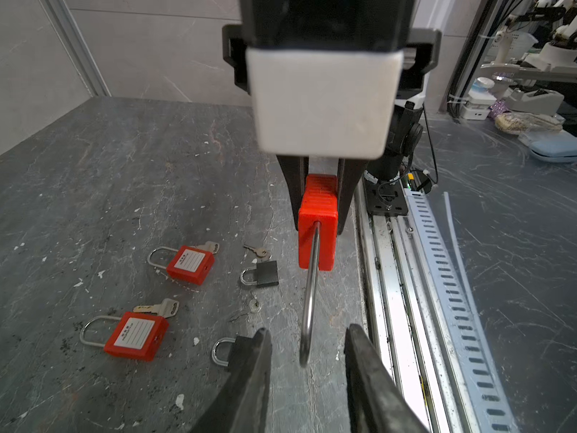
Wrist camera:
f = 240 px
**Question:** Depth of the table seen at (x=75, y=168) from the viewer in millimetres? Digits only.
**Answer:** 503

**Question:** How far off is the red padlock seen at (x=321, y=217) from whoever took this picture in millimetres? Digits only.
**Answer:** 125

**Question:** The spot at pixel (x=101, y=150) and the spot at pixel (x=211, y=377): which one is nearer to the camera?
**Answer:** spot at pixel (x=211, y=377)

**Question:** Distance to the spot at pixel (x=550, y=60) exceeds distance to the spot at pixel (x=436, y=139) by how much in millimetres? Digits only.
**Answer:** 251

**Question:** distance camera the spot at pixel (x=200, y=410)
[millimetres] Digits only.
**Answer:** 253

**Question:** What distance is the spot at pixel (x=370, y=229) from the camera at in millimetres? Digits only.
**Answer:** 401

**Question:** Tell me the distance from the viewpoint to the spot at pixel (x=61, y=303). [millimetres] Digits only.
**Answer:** 328

